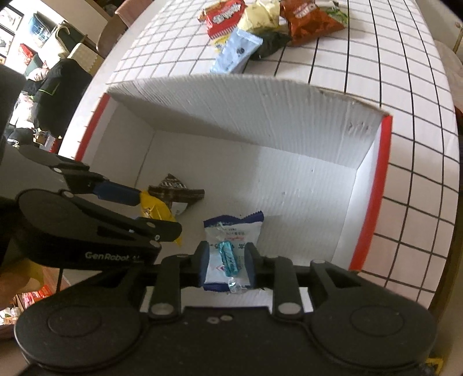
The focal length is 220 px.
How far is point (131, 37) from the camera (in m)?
0.440
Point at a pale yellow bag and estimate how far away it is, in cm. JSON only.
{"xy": [260, 17], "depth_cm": 22.7}
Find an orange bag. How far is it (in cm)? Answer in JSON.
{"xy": [312, 20], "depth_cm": 21.3}
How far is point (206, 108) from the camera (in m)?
0.193
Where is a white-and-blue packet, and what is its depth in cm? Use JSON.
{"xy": [234, 228], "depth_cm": 21.0}
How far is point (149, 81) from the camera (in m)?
0.171
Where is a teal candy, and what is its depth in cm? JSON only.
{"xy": [228, 260], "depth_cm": 20.0}
